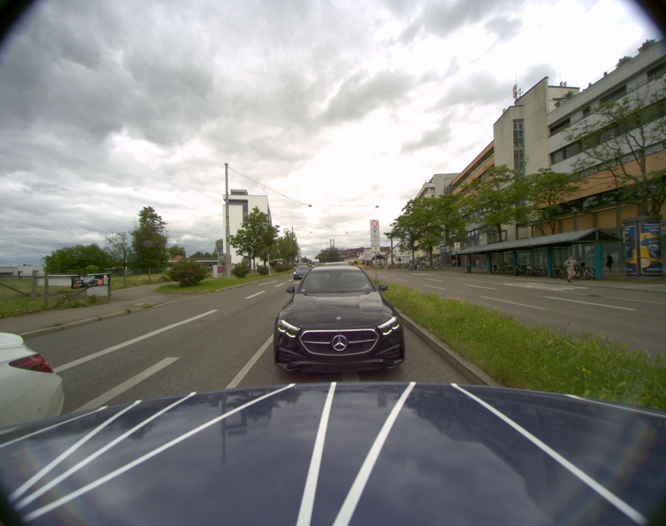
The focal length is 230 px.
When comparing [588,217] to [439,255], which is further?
[439,255]

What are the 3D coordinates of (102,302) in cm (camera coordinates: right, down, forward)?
(-988, 159, 997)

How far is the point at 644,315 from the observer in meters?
7.74

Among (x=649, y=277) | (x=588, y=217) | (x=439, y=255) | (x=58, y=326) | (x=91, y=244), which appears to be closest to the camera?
(x=58, y=326)

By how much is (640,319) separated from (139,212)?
6760 centimetres

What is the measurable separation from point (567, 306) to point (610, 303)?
8.22ft

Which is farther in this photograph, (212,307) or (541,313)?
(212,307)

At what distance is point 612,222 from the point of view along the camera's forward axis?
2313cm

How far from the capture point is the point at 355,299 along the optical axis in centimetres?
443

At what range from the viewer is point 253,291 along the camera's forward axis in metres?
15.1

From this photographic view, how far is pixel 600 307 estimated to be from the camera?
29.3 feet

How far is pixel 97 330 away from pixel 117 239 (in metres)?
51.4

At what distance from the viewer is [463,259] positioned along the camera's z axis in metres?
51.3

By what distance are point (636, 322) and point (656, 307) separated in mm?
4662

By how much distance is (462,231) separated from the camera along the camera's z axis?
3519cm

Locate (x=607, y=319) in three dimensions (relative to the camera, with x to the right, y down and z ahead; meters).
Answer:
(8.04, 1.58, 6.87)

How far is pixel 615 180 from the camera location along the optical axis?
19440 mm

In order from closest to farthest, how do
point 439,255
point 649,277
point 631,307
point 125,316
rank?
point 125,316 < point 631,307 < point 649,277 < point 439,255

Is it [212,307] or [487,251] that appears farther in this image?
[487,251]

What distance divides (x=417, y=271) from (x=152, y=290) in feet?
116

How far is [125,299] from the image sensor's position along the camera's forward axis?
39.4ft

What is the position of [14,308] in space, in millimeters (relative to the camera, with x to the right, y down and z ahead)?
(-12209, 1613, 8917)

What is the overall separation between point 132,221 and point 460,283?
191 ft
